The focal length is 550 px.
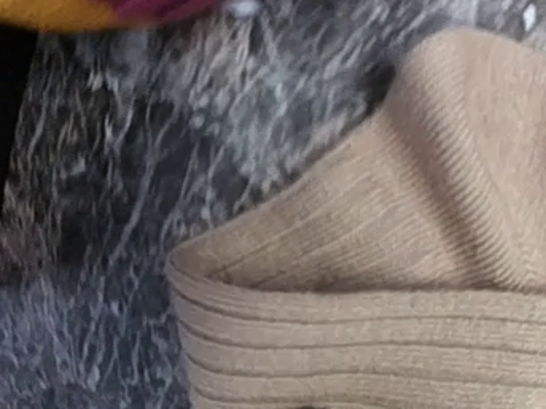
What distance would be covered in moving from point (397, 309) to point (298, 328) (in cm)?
1.7

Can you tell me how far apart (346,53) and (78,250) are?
77mm

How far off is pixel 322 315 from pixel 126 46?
74 mm

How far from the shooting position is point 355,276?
0.098 m

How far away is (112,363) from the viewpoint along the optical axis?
0.410 ft

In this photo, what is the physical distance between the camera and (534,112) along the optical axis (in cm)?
8.7

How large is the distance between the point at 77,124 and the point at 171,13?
0.039 m

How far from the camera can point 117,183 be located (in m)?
0.121

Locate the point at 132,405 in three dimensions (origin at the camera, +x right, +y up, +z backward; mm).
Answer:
(-34, -49, -124)

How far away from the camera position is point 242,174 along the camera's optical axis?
11.0 centimetres

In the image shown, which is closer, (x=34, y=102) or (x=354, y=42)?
(x=354, y=42)

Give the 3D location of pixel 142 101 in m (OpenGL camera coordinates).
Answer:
(-0.029, 0.023, -0.118)

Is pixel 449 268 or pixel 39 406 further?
pixel 39 406

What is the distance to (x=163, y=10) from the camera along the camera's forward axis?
0.332 feet

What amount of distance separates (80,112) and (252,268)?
0.058 metres

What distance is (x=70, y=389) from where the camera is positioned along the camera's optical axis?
0.131 meters

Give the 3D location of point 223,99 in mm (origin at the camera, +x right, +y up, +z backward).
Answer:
(-10, 22, -111)

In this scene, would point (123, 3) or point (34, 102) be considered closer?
point (123, 3)

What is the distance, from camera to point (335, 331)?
9.2 centimetres

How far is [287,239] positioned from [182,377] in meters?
0.043

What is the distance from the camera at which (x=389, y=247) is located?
0.095m
